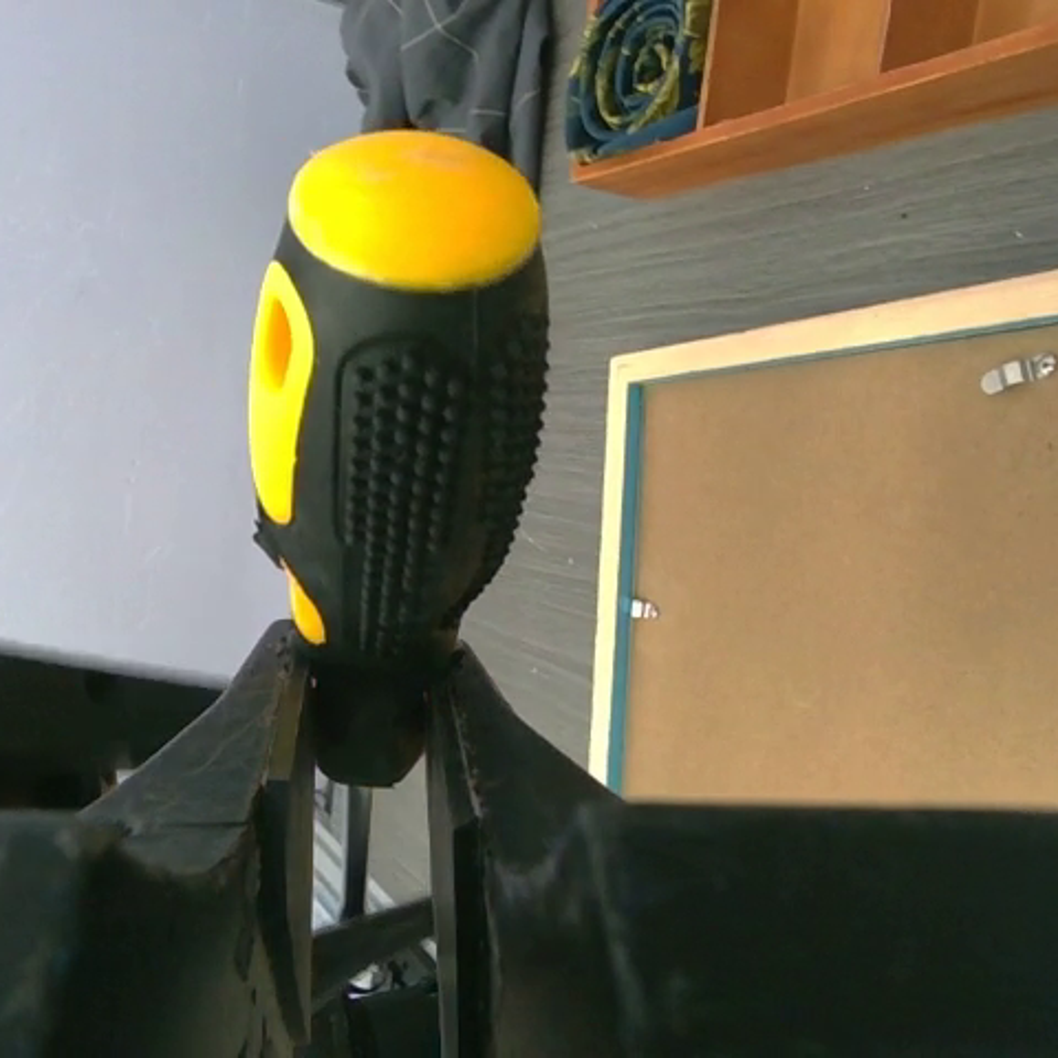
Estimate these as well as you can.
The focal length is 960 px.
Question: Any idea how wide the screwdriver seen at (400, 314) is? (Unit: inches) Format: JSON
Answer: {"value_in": 1.2}

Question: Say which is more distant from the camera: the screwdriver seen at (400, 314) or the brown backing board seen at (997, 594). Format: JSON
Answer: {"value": "brown backing board"}

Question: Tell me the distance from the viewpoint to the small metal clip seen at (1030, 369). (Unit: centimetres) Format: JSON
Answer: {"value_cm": 31.3}

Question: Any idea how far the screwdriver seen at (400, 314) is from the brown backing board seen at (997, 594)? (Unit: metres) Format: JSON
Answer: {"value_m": 0.311}

